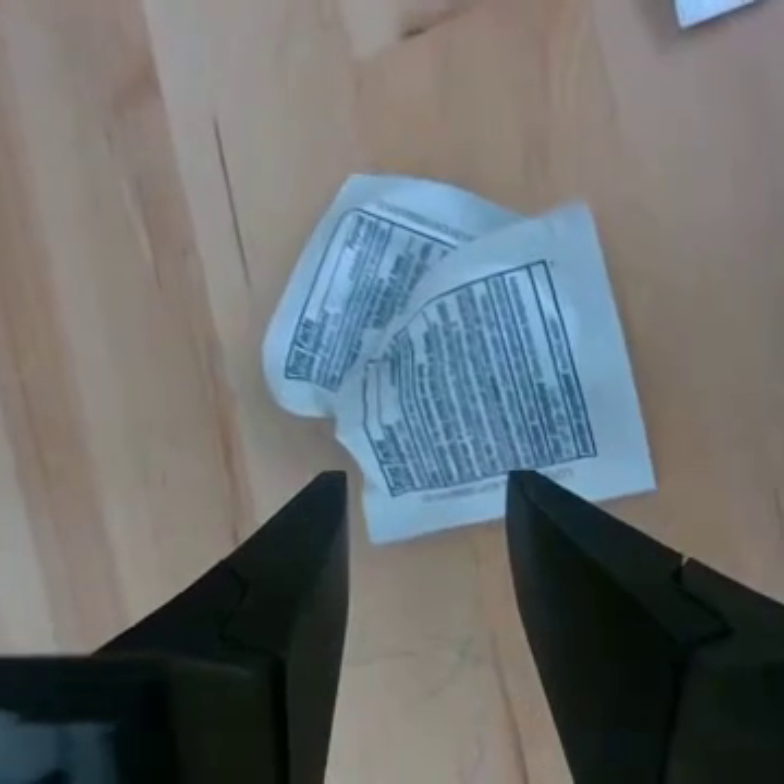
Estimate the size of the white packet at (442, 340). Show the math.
Actual size ≈ 6.3 cm
Edges: (411, 181), (479, 521)
Apparent size = √((479 − 411)² + (521 − 181)²) = 347 px
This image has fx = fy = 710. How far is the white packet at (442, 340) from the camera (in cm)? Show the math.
Depth = focal length × actual size / apparent size = 710 × 6.3 / 347 = 12.9 cm
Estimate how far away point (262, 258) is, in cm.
14.9
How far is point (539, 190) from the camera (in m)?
0.12
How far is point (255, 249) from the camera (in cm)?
14.9
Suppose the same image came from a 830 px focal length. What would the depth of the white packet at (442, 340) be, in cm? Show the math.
Depth = focal length × actual size / apparent size = 830 × 6.3 / 347 = 15.1 cm
